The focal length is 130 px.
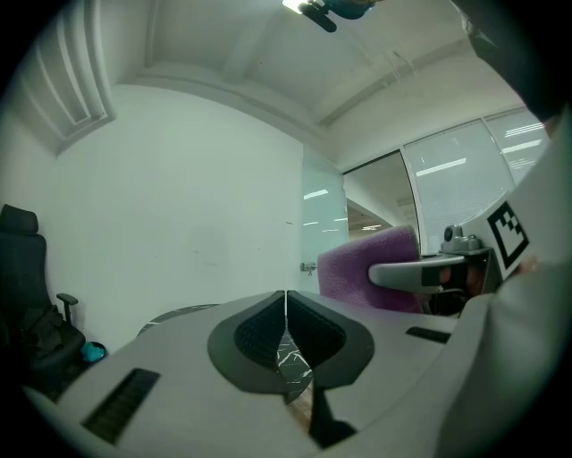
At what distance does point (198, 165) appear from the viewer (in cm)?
87.9

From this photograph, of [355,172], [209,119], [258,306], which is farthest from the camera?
[355,172]

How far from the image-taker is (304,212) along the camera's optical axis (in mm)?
1398

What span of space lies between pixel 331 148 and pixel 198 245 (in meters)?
2.35

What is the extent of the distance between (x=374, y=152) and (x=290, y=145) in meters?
1.15

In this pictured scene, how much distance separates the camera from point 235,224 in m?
1.00

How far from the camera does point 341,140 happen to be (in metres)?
1.89

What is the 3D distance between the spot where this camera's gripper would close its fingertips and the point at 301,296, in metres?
0.01

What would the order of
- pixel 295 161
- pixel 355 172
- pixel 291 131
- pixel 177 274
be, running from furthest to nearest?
1. pixel 355 172
2. pixel 291 131
3. pixel 295 161
4. pixel 177 274

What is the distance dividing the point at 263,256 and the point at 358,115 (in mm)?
2532

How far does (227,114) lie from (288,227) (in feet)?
4.22

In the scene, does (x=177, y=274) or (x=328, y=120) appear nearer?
(x=177, y=274)

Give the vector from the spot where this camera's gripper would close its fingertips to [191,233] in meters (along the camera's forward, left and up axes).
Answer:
(0.704, 0.646, 0.017)

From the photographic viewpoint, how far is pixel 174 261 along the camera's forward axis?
2.362 feet

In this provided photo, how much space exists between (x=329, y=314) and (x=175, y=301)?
3.413 ft

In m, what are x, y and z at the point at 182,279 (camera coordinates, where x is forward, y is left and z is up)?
(0.728, 0.671, -0.341)

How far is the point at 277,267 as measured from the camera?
3.735 ft

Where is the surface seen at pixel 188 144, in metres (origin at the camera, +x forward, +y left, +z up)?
(0.831, 0.768, 0.660)

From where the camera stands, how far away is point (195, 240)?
32.39 inches

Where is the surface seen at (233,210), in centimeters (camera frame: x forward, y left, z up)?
(100.9, 40.2, 13.3)

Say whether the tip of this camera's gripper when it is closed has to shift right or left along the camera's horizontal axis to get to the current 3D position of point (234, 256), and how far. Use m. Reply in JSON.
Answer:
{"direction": "left", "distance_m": 0.386}

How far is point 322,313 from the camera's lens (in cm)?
7.2

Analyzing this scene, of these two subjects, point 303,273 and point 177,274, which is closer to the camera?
point 177,274

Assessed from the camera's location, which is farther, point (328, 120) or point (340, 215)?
point (328, 120)

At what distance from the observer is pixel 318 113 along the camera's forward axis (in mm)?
1868

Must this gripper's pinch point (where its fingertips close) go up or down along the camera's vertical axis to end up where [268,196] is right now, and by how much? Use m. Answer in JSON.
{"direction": "up", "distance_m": 0.338}

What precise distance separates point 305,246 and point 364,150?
160.9 centimetres
